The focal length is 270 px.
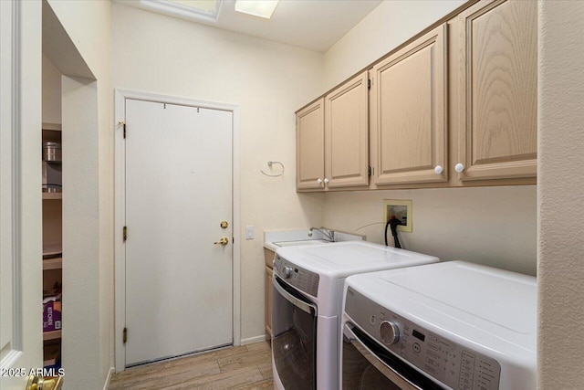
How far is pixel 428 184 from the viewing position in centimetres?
131

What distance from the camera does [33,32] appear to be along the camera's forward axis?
0.65m

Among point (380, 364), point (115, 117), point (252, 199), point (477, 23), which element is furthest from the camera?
point (252, 199)

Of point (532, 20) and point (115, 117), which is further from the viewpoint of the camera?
point (115, 117)

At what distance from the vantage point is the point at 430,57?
126 cm

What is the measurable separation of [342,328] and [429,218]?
3.17ft

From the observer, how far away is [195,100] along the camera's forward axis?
224 centimetres

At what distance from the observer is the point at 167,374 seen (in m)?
1.97

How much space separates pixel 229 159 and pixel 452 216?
1.72 metres

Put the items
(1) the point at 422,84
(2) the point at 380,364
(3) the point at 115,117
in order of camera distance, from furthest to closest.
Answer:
(3) the point at 115,117 > (1) the point at 422,84 > (2) the point at 380,364

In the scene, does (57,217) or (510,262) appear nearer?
(510,262)

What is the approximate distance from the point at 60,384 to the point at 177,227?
5.14 ft

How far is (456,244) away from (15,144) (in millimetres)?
1817

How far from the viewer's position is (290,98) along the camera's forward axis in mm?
2613

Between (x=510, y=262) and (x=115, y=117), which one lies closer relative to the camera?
(x=510, y=262)

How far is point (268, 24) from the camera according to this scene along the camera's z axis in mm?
2287

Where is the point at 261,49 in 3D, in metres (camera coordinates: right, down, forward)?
(-0.28, -1.34, 2.49)

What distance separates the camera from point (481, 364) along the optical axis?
59 cm

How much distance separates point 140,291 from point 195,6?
226 centimetres

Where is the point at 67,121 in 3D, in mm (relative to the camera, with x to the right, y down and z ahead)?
(-1291, -421, 1556)

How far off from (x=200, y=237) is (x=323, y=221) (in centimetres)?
119

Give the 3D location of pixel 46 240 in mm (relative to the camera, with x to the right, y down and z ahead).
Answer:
(-1668, 311, 1838)

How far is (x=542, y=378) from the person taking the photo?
0.41 metres
